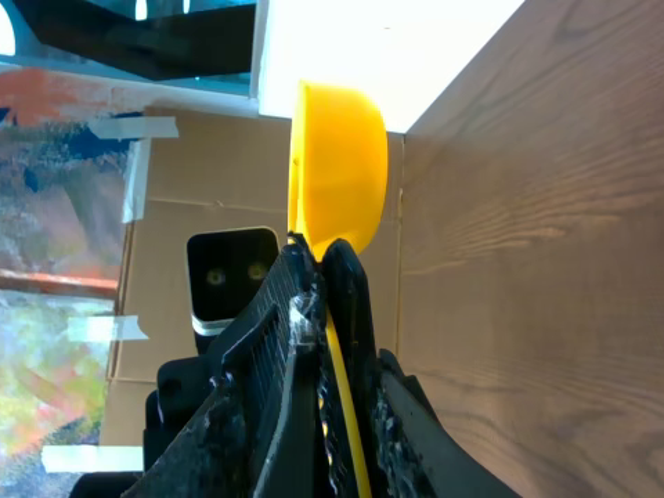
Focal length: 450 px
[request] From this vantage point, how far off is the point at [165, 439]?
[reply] approx. 0.148 m
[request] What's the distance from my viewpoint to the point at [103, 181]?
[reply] approx. 0.897 m
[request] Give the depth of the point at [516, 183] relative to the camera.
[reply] approx. 0.627 m
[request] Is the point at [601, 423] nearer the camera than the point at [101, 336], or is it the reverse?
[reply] the point at [601, 423]
